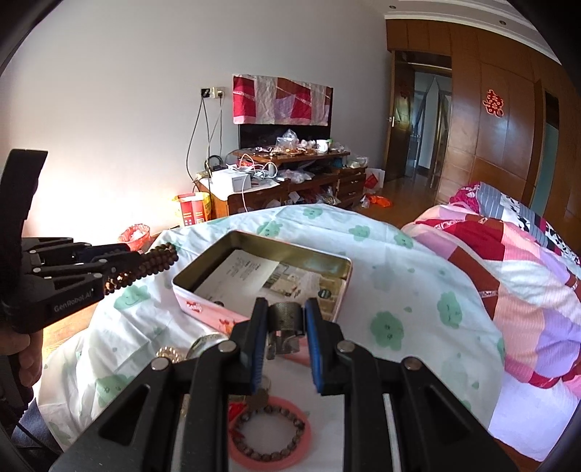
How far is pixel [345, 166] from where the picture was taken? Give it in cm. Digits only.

179.6

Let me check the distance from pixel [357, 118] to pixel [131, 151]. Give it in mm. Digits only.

2262

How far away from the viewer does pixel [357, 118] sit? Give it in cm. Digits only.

212.8

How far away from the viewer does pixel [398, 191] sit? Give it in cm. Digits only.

279.6

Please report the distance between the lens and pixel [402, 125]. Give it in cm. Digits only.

275.0

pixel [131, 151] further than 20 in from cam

yes

